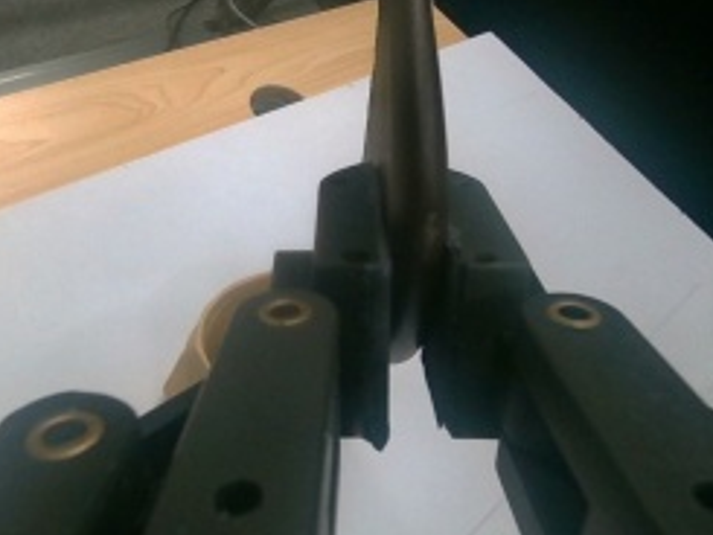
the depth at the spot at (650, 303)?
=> 486 mm
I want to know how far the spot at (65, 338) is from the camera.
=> 326 mm
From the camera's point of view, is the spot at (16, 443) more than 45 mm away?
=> yes
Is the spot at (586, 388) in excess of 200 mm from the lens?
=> no
